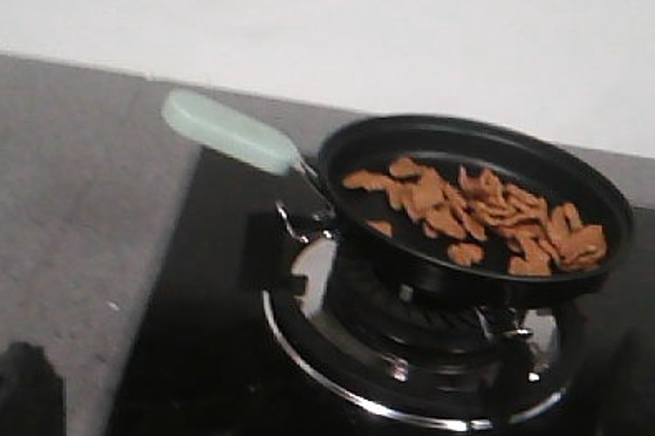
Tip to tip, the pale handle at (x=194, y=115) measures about 6.6 cm.
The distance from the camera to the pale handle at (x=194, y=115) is 36.0 cm.
